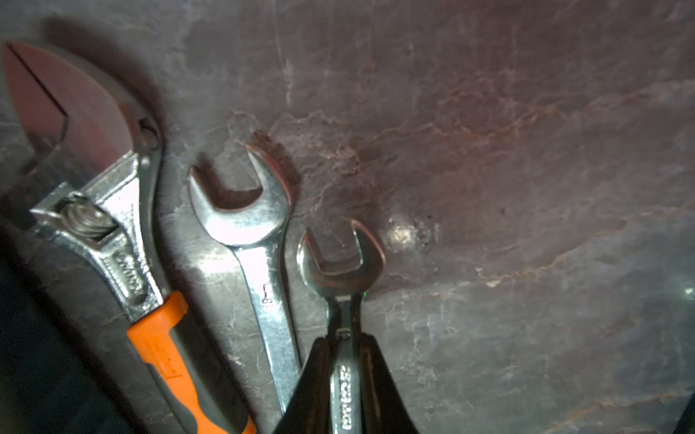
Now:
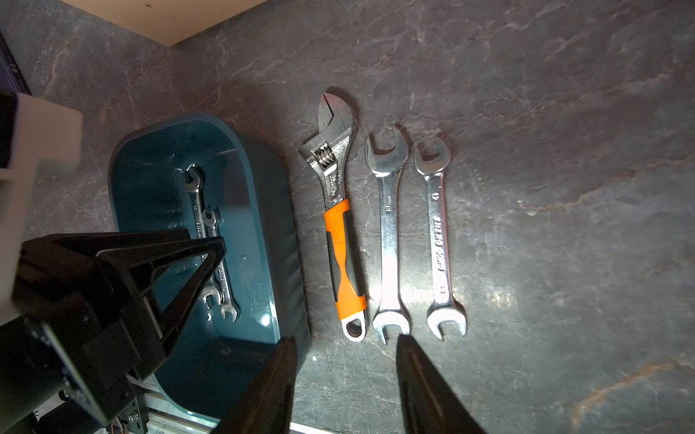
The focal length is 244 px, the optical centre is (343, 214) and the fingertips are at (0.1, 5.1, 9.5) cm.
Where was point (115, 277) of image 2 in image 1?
out of view
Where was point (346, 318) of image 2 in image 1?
out of view
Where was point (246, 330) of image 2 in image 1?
out of view
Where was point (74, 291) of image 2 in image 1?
out of view
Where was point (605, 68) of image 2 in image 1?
[638, 49]
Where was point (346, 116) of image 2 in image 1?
[107, 122]
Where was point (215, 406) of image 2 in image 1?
out of view
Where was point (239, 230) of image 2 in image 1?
out of view
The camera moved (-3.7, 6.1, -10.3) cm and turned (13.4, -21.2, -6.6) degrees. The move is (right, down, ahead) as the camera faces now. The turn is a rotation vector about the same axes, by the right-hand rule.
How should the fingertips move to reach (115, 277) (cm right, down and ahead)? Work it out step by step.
In image 1: out of view, so can't triangulate
Depth ≈ 12.7 cm
Right of the camera ≈ -11.9 cm
Down from the camera ≈ 3.1 cm
Offset = (right, down, depth) − fingertips = (-11.9, 3.1, 12.7) − (0.1, 5.1, 9.5) = (-12.0, -2.0, 3.2) cm
Would the fingertips close on that exact spot? no
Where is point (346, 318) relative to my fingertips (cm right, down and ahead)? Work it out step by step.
In image 1: out of view, so can't triangulate
Depth ≈ 22.2 cm
Right of the camera ≈ 0.3 cm
Down from the camera ≈ 8.9 cm
Offset = (right, down, depth) − fingertips = (0.3, 8.9, 22.2) − (0.1, 5.1, 9.5) = (0.2, 3.8, 12.7) cm
Would the fingertips close on that exact spot? no
